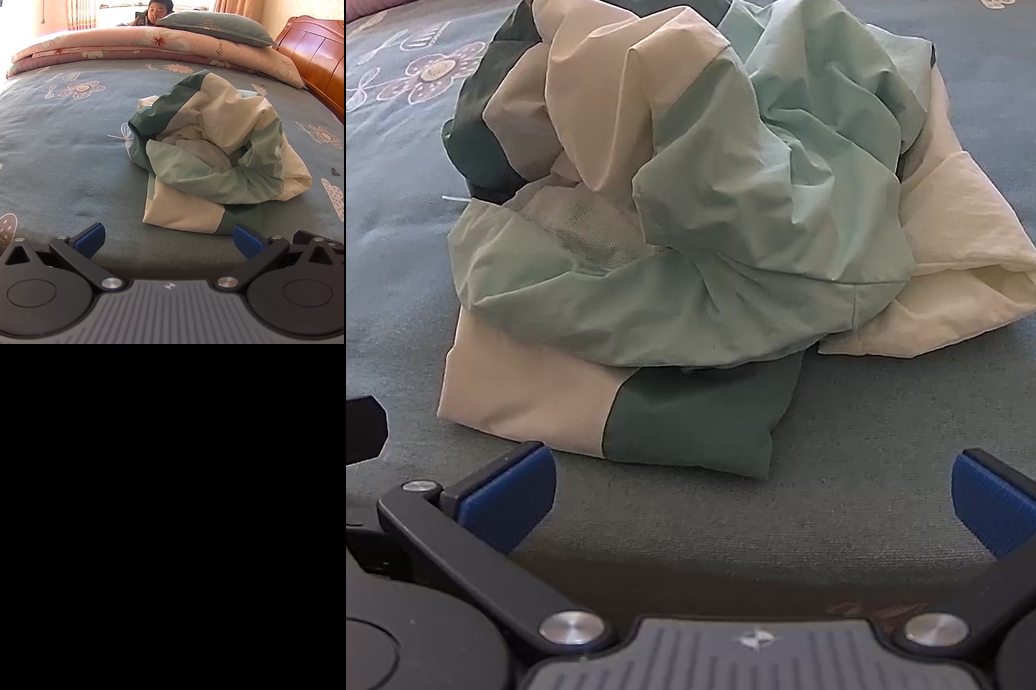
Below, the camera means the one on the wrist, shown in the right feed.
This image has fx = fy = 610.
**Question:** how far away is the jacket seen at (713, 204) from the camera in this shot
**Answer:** About 244 millimetres

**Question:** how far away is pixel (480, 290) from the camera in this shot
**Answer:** About 310 millimetres

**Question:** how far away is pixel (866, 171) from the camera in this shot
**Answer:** About 306 millimetres

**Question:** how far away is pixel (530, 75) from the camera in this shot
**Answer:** About 289 millimetres

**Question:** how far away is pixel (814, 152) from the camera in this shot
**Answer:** About 303 millimetres

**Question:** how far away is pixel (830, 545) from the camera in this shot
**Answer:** About 265 millimetres

